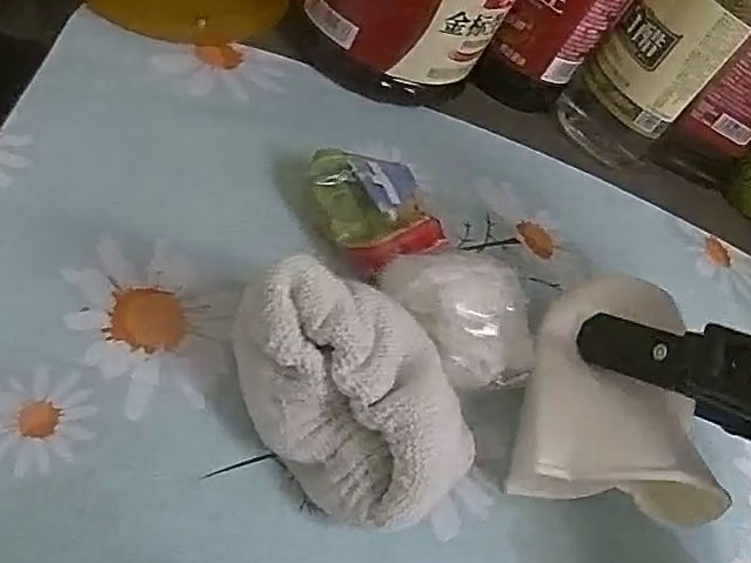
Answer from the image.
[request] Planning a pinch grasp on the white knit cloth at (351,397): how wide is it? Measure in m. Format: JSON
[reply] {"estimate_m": 0.057}
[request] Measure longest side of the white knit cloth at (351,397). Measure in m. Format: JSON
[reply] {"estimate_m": 0.082}
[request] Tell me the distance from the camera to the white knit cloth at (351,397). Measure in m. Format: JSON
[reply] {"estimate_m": 0.202}
